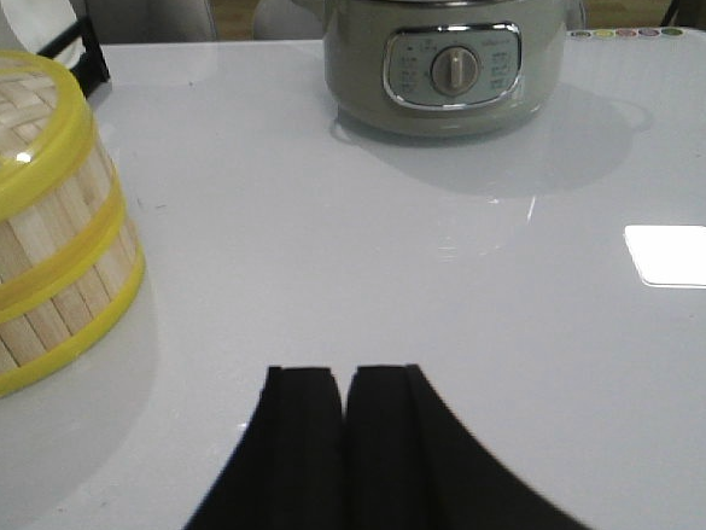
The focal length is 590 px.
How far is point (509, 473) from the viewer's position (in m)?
0.083

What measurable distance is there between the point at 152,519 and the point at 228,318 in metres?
0.144

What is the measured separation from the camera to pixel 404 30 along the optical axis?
0.507 meters

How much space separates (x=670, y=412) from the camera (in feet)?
1.140

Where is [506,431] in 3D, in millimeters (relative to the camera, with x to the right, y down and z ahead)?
(85, 93, 338)

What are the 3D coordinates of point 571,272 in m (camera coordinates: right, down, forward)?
(0.157, 0.005, 0.434)

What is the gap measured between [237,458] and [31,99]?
1.188 ft

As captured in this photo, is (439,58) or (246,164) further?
(246,164)

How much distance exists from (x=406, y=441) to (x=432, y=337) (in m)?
0.297

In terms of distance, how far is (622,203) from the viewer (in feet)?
1.642

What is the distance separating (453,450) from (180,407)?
311 mm

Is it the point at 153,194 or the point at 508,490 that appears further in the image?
the point at 153,194

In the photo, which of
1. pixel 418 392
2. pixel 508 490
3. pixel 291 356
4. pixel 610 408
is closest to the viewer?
pixel 508 490

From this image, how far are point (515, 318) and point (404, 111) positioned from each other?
241mm

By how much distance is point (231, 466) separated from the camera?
0.086 m

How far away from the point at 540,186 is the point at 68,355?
39.8 centimetres

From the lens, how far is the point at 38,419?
0.368m

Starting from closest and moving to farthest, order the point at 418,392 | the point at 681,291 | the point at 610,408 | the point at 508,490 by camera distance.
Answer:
the point at 508,490
the point at 418,392
the point at 610,408
the point at 681,291

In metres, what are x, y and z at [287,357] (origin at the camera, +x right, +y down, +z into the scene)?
(-0.043, 0.061, 0.389)

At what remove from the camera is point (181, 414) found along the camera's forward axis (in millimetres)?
364

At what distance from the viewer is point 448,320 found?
1.314 ft

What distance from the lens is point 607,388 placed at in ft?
1.178
